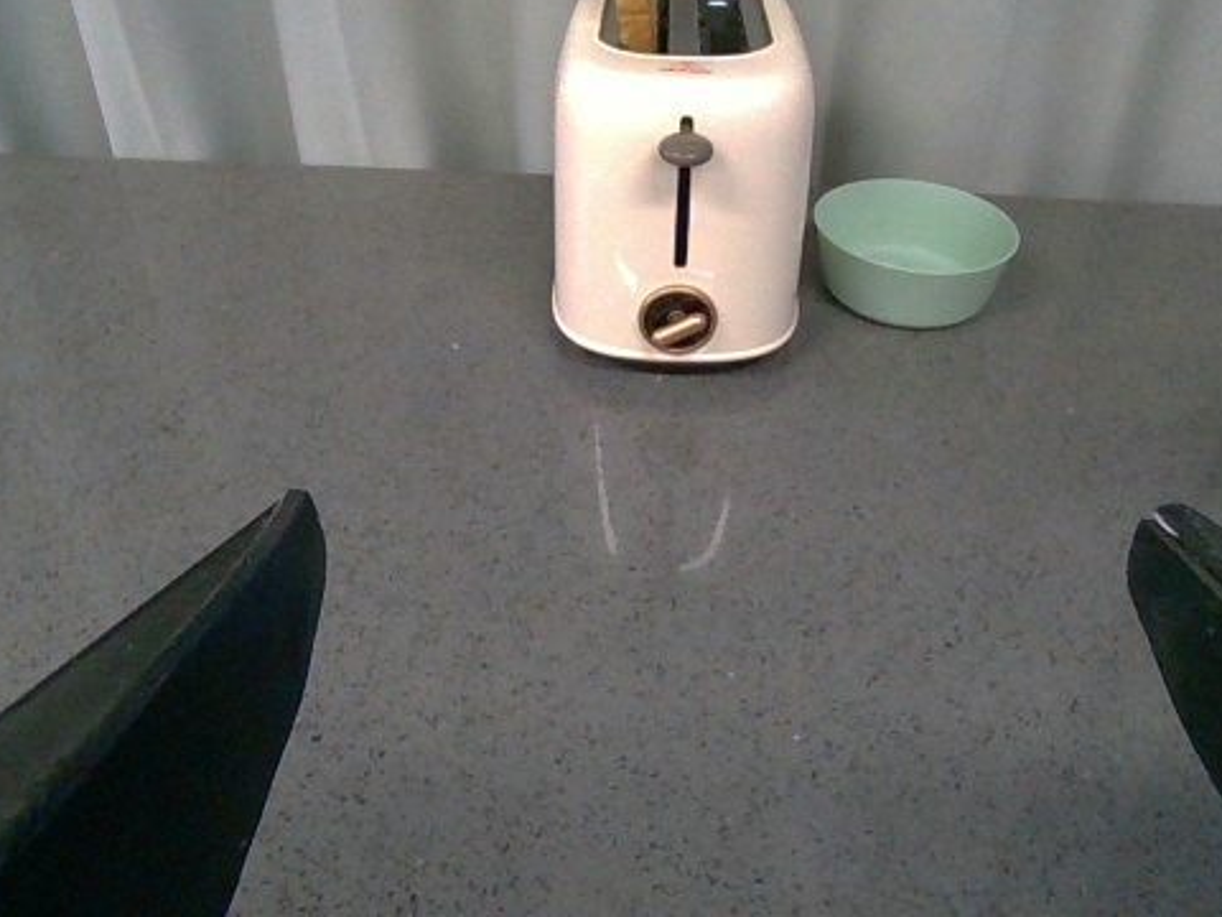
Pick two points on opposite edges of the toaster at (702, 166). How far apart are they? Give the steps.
Actual size ≈ 12.2 cm
Edges: (555, 165), (807, 168)
Size in pixels = √((807 - 555)² + (168 - 165)²) = 252 px
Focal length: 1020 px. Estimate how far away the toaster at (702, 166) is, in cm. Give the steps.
Distance from the camera = focal length × actual size / size in pixels = 1020 × 12.2 / 252 = 49.4 cm
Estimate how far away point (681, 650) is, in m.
0.390
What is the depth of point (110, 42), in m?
0.710
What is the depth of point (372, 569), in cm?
42.4
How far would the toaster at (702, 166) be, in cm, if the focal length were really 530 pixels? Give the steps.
Distance from the camera = focal length × actual size / size in pixels = 530 × 12.2 / 252 = 25.7 cm
